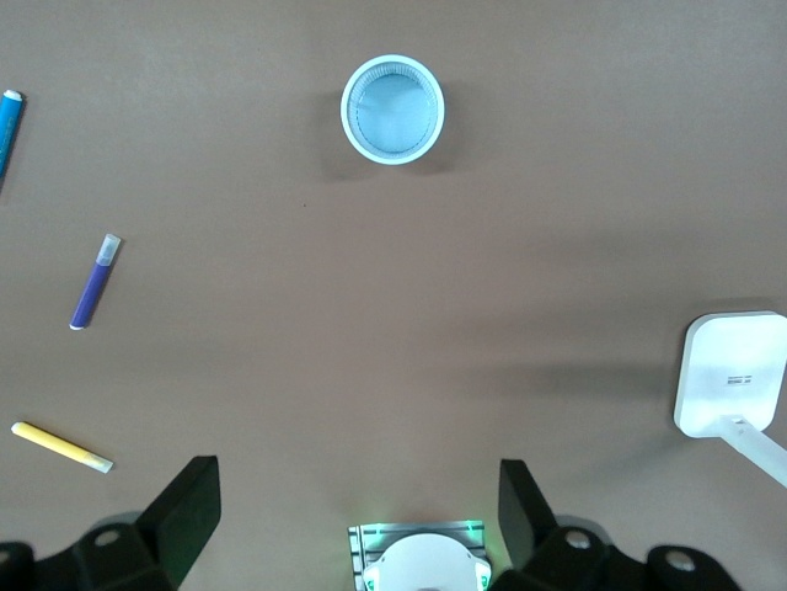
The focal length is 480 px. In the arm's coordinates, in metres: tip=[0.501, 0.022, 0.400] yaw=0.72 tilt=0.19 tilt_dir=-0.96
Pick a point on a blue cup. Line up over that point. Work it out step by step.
Blue cup: pixel (394, 108)
Where the gripper would land: (390, 244)
Gap right in the image ≈ 0.006 m
Gap up in the image ≈ 0.146 m
Image right, in the arm's axes = (cos(yaw), sin(yaw)) = (cos(0.72), sin(0.72)) = (0.752, 0.659)
Image up, in the arm's axes = (-sin(yaw), cos(yaw)) = (-0.659, 0.752)
Move = gap right * image right + gap up * image up = 0.006 * (0.752, 0.659) + 0.146 * (-0.659, 0.752) = (-0.092, 0.114) m
Goal = tip + move = (0.501, 0.022) + (-0.092, 0.114) = (0.409, 0.136) m
Length of the move = sqrt((-0.092)^2 + 0.114^2) = 0.146 m
Lined up before the move (within 0.02 m)? 0.146 >= 0.02, so no
